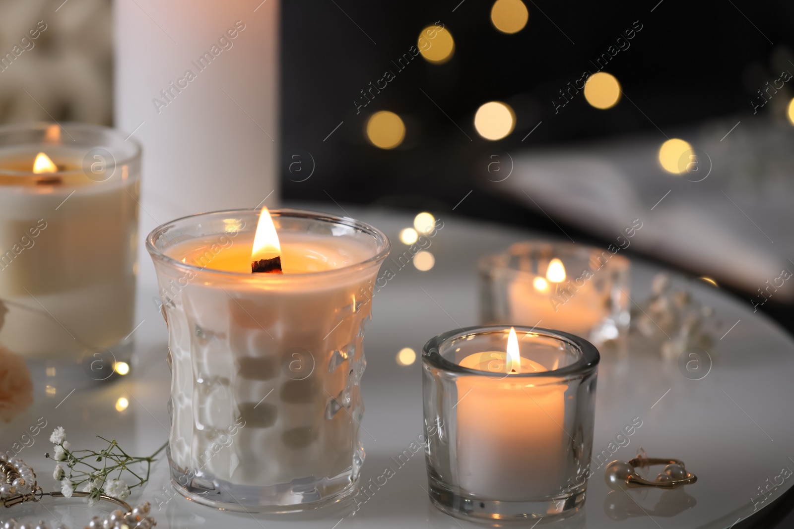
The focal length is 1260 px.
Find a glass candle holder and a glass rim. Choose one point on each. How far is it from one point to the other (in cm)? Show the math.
Glass candle holder: at (266, 357), depth ≈ 41.1 cm
Glass rim: at (272, 212), depth ≈ 46.9 cm
Offset in the image plane ≈ 5.0 cm
Depth offset = 46.9 − 41.1 = 5.8 cm
Total distance = √(offset in the image plane² + depth offset²) = √(5.0² + 5.8²) = 7.7 cm
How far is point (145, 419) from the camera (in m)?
0.492
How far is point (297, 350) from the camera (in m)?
0.414
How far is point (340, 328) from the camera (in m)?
0.426
